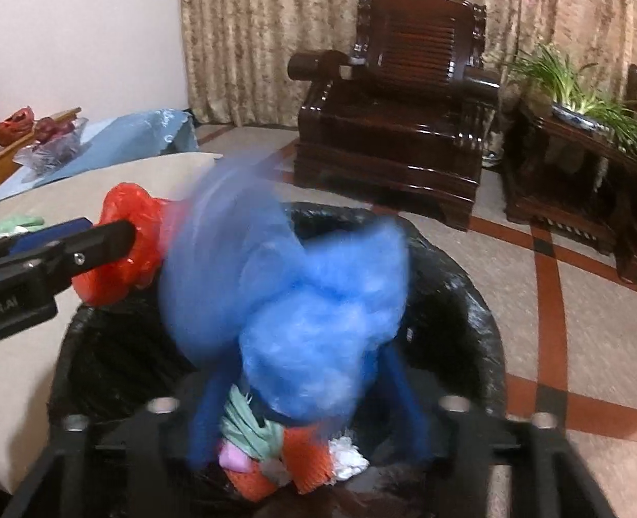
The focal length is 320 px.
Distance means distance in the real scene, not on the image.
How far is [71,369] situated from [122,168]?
49.0cm

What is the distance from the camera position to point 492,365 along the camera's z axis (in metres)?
0.178

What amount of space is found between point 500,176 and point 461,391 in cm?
177.7

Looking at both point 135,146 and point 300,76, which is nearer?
point 135,146

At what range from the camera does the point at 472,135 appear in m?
0.982

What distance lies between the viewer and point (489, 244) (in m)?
1.096

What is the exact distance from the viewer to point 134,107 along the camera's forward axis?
73.56 inches

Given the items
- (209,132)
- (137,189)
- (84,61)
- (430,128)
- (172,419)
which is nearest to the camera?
(172,419)

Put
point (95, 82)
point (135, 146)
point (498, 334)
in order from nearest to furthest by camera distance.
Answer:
point (498, 334) → point (135, 146) → point (95, 82)

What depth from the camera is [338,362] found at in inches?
3.94

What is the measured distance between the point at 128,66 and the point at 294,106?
130.3 cm

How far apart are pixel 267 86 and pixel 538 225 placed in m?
1.961

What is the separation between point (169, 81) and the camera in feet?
6.811

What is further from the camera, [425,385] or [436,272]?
[436,272]

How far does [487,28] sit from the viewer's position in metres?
1.165

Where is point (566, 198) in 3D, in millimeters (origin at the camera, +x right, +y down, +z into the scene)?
(1203, -294, 1163)

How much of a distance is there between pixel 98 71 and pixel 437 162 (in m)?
2.162

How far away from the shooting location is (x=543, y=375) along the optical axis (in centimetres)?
66.3

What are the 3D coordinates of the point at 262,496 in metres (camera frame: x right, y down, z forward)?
(-0.069, 0.304, 0.317)

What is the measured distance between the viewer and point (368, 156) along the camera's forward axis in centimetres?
119.4

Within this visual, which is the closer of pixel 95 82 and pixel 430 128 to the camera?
pixel 430 128

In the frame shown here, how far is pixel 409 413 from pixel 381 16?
186.4cm

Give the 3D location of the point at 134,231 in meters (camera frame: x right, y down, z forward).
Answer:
(-0.087, -0.013, 0.131)
